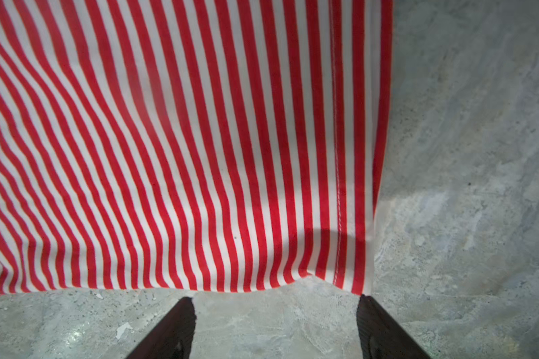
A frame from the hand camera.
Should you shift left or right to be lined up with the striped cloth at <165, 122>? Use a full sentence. To grasp the striped cloth at <165, 122>, the jaws have to slide left.
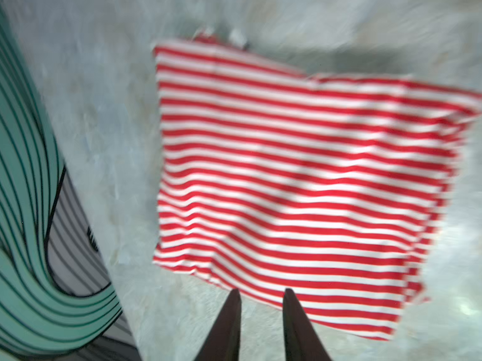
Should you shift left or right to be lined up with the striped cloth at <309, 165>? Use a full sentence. To grasp the striped cloth at <309, 165>, the jaws have to slide right.
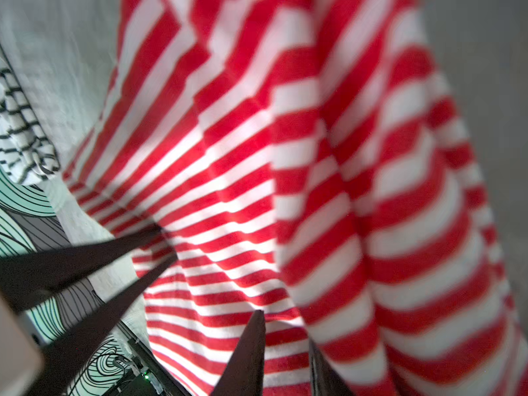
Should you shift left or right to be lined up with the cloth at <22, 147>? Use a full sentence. To grasp the cloth at <22, 147>, the jaws have to slide left.
